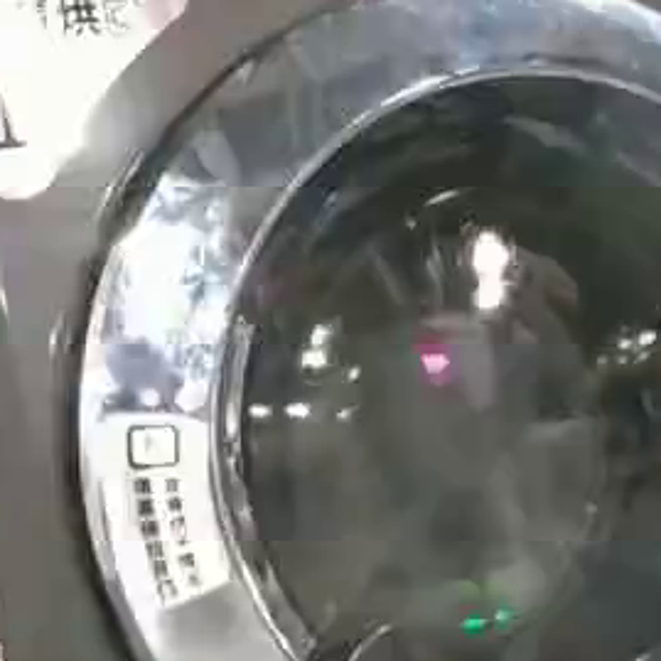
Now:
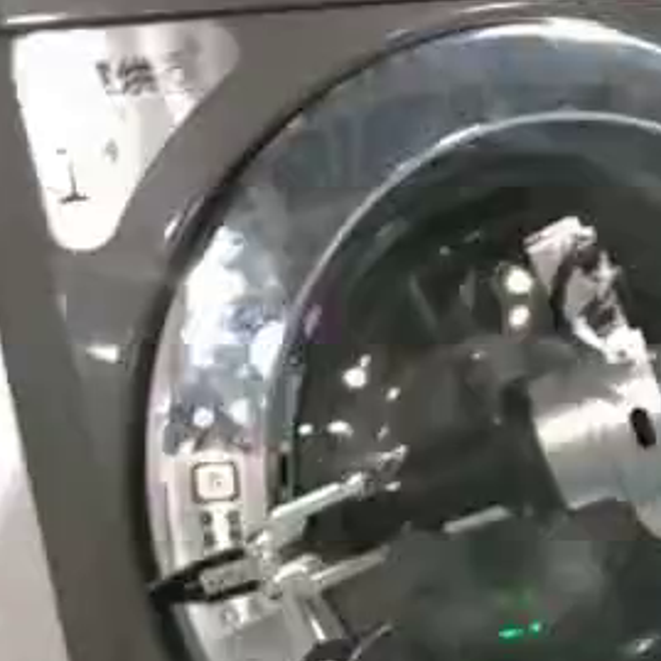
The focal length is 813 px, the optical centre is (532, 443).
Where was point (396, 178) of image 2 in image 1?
[355, 129]
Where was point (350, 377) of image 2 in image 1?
[305, 347]
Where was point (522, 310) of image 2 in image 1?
[490, 286]
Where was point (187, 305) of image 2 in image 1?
[125, 258]
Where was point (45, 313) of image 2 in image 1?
out of view
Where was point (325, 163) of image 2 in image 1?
[279, 111]
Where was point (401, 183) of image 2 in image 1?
[361, 135]
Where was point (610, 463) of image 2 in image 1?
moved
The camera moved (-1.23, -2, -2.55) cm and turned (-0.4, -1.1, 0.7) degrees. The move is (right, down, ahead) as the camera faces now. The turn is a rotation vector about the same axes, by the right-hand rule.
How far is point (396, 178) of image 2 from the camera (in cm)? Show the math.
Match in image 1: (355, 129)
Lens distortion: small
Without the rotation = (355, 129) rotated by (0.4, 1.1, -0.7) degrees = (367, 126)
Shift in y = 126 - 178 = -52 px
Pixels from centre = 126 - 443 = -317 px
Depth = (focal length * move down - pixels from centre * move ahead) / shift = (813 * (-2) - (-317) * (-2.55)) / (-52) = (-1626 - 808.35) / (-52) = -2434.35 / (-52) = 46.8 cm
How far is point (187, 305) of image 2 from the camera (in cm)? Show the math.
Match in image 1: (125, 258)
Lens distortion: small
Without the rotation = (125, 258) rotated by (0.4, 1.1, -0.7) degrees = (141, 259)
Shift in x = 141 - 187 = -46 px
Pixels from centre = 141 - 532 = -391 px
Depth = (focal length * move right - pixels from centre * move ahead) / shift = (813 * (-1.23) - (-391) * (-2.55)) / (-46) = (-999.99 - 997.05) / (-46) = -1997.04 / (-46) = 43.4 cm
